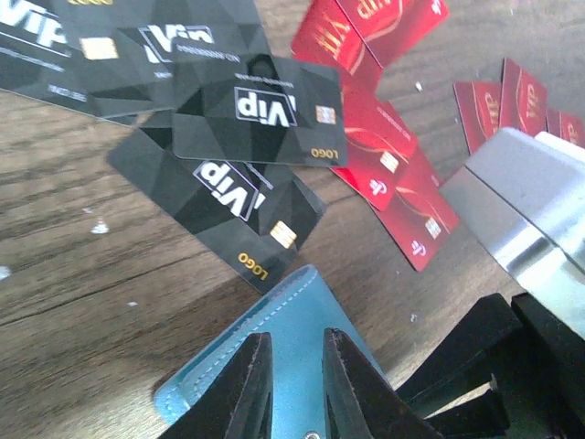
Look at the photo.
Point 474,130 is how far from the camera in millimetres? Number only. 239
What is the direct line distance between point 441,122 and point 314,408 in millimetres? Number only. 182
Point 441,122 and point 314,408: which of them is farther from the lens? point 441,122
